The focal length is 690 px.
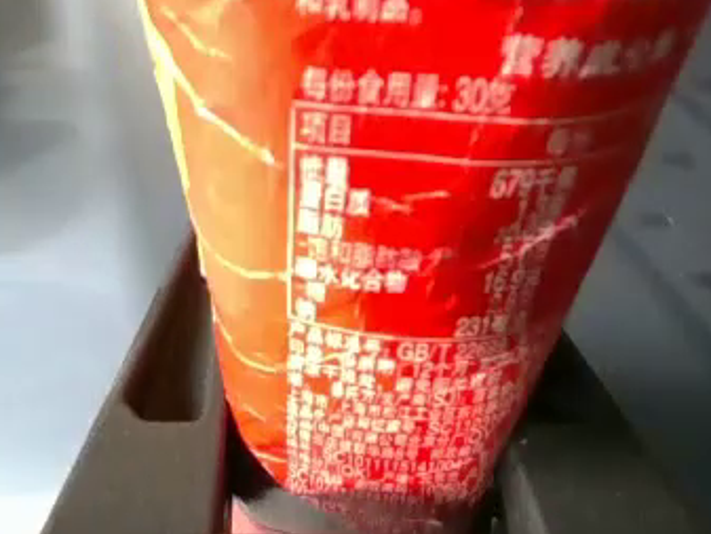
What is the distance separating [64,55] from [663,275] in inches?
10.70

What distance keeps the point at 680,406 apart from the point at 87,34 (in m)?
0.30

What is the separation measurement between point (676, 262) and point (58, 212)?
20.9cm

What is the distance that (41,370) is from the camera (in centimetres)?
21.1

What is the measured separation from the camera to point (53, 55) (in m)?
0.32

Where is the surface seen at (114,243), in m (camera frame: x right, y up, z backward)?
(-0.086, 0.008, -0.242)

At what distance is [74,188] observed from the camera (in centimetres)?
26.1

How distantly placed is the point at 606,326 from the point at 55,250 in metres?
0.18

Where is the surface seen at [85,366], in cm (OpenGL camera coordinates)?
(-8.4, -3.1, -21.1)

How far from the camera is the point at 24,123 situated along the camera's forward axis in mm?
288

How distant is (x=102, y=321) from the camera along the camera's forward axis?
221mm

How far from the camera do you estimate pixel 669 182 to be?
0.664 feet

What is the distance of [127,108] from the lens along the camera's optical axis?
0.29 meters

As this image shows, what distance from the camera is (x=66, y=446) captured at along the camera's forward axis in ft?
0.64

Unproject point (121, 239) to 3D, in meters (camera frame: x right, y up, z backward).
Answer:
(-0.085, 0.010, -0.244)

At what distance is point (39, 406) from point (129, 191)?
90mm

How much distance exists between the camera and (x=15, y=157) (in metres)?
0.27
